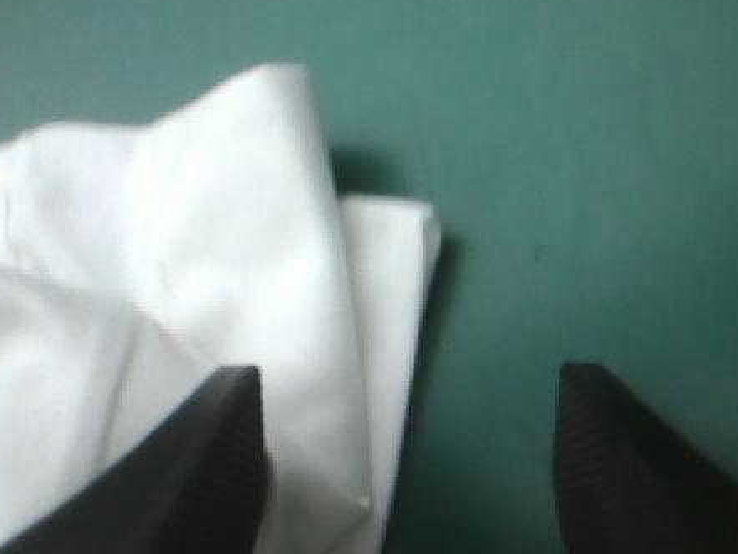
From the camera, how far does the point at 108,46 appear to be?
0.643ft

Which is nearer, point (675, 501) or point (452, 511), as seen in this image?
point (675, 501)

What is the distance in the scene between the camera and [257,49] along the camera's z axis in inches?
7.01

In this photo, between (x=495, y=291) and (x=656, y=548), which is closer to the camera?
(x=656, y=548)

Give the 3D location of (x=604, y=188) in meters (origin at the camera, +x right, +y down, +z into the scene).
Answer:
(0.040, -0.015, 0.139)

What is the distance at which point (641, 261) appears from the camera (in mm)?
134

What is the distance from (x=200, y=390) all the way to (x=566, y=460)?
4.9 centimetres

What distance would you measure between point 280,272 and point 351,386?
23 mm

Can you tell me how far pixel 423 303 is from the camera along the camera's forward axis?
143 millimetres

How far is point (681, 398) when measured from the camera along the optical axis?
0.126 m

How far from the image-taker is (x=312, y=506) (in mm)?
132

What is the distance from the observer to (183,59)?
0.186m

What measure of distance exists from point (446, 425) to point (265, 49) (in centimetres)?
9.0

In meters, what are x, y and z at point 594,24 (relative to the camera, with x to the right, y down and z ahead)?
(0.041, -0.046, 0.148)

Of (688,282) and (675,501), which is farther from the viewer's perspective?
(688,282)

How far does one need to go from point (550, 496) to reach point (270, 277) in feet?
0.187

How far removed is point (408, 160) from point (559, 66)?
0.108 feet

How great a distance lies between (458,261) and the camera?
0.480ft

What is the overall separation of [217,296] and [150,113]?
0.198 feet

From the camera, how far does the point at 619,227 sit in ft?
0.448

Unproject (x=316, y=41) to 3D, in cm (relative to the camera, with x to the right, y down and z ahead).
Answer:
(-1.1, -5.0, 17.2)
